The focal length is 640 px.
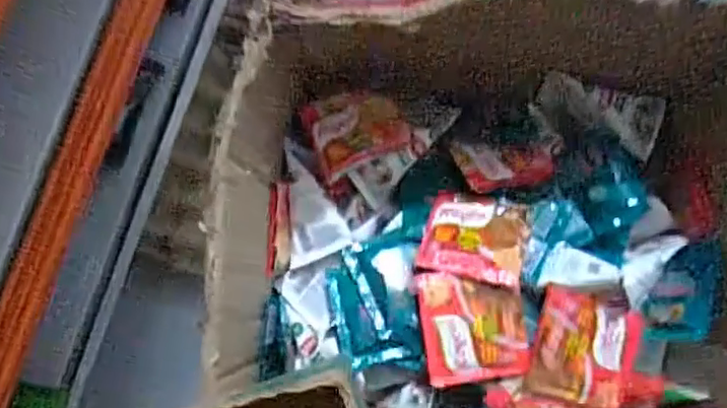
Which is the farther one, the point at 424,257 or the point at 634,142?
the point at 634,142

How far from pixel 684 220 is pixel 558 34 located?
182 mm

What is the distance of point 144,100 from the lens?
1.857 feet

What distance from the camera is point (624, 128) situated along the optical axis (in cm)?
53.8

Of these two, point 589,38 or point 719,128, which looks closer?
point 719,128

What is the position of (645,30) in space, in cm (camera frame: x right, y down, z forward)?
(22.6, -13.9, 51.3)

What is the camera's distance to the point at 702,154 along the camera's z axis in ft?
1.61

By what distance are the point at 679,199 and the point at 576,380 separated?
0.17 metres

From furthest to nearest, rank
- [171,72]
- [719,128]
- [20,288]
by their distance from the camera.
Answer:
[171,72] → [719,128] → [20,288]

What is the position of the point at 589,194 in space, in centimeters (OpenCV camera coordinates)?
(18.1, -0.8, 51.2)

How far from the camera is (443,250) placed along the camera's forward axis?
19.21 inches

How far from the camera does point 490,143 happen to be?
0.54m

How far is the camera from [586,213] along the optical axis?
1.671ft

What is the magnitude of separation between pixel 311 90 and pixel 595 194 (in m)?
0.24

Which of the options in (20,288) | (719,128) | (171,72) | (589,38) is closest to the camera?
(20,288)

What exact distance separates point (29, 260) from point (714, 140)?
49.7 centimetres

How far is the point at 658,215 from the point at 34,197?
479 millimetres

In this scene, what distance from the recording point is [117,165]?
1.811ft

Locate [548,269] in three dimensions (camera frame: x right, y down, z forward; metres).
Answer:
(0.142, 0.050, 0.487)

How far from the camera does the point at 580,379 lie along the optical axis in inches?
18.65

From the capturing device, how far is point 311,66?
1.678 feet

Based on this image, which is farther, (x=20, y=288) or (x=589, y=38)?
(x=589, y=38)

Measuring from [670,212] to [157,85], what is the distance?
455 millimetres
